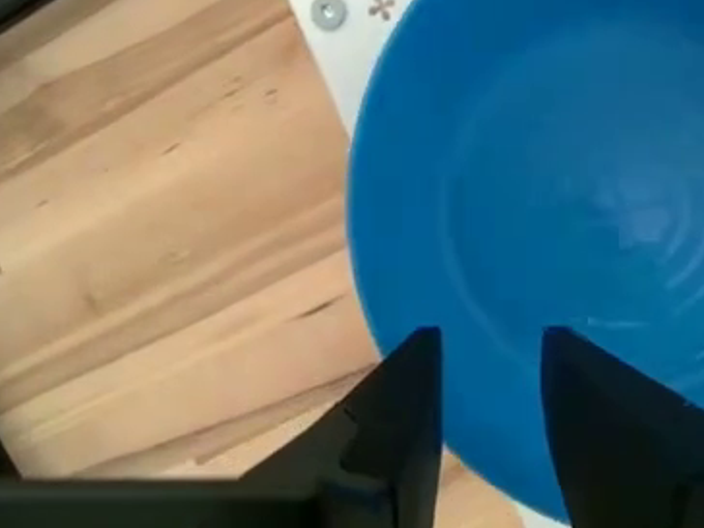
How far off is the spot at pixel (345, 302) from whoever took this picture? Use a full sentence. -> The camera is separated from the spot at pixel (345, 302) by 32.8cm.
How far off is the spot at pixel (561, 215) from whoever took this picture? Use a full sentence. -> The camera is separated from the spot at pixel (561, 215) by 16.2cm.
How far off is the spot at pixel (316, 16) from whoever took this picture? Use a full sentence. -> The camera is separated from the spot at pixel (316, 16) by 17.2cm.
How far off is the spot at pixel (606, 207) from whoever took this picture? Use a full sentence. -> The camera is separated from the spot at pixel (606, 207) by 16.0cm.
How far off is the spot at pixel (233, 159) from whoever took this picture? Use a full sentence. -> The camera is separated from the spot at pixel (233, 159) by 32.9cm.
How far off is the spot at pixel (403, 472) from whoever took this picture? Use a full sentence. -> The camera is separated from the spot at pixel (403, 472) by 6.3cm.
